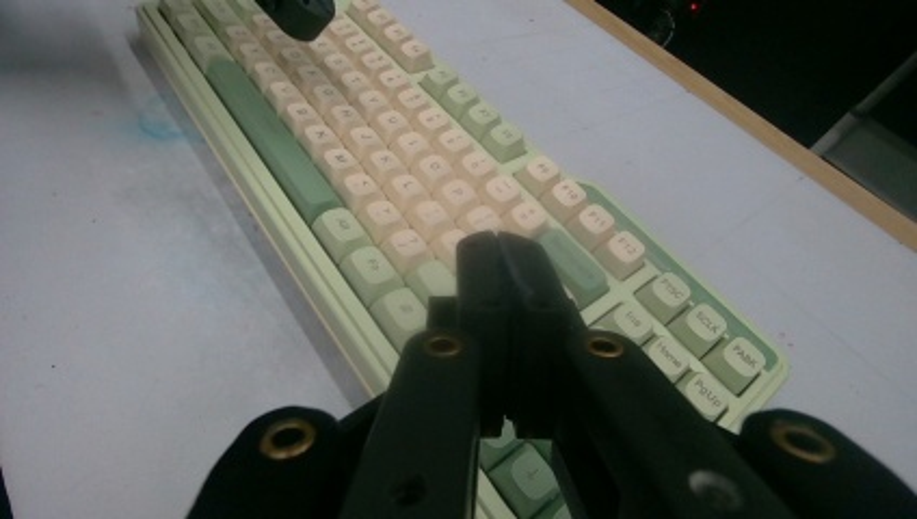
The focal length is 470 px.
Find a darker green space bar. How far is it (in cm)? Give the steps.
Pixel: (308, 189)
Edges: (255, 148), (284, 128)
Size in the image = sqrt((284 - 255)**2 + (148 - 128)**2) = 35 px
Actual size ~ 1.6 cm
Depth = focal length * actual size / size in the image = 470 * 1.6 / 35 = 21.5 cm
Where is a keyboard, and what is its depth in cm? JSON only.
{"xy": [379, 165], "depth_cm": 22.0}
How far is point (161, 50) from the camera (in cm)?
25.6
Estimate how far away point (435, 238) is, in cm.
20.4
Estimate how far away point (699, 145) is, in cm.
36.5
